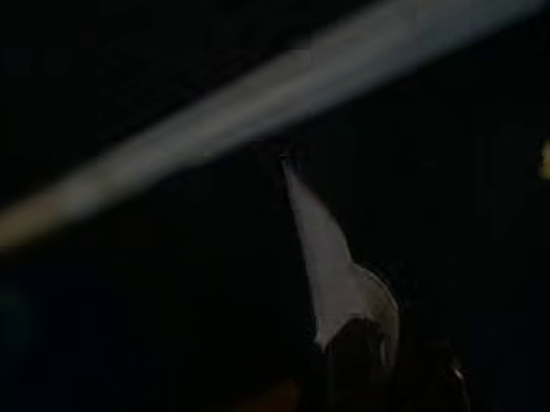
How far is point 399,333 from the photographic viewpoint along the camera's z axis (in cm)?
9.5

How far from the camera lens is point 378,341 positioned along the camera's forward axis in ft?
0.307

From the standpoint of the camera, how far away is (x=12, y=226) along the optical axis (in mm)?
770

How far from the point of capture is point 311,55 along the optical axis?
623 mm

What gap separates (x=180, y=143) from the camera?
684 mm

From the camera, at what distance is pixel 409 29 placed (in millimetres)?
591

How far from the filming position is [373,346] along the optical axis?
0.304 ft

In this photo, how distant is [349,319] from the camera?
3.93 inches
